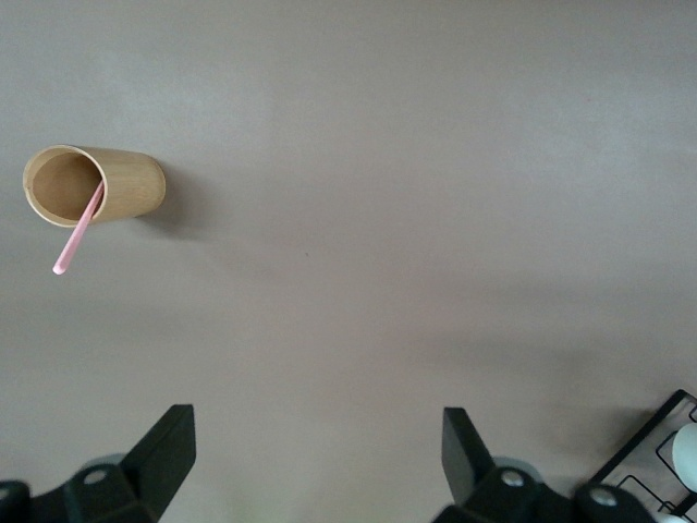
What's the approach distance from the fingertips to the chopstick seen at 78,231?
Approximately 0.233 m
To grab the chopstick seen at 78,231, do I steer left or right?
Left
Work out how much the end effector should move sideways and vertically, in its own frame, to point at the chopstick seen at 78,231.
Left by 0.238 m, then up by 0.063 m
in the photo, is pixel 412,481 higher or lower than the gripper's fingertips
Lower
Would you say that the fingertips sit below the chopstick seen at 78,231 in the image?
Yes
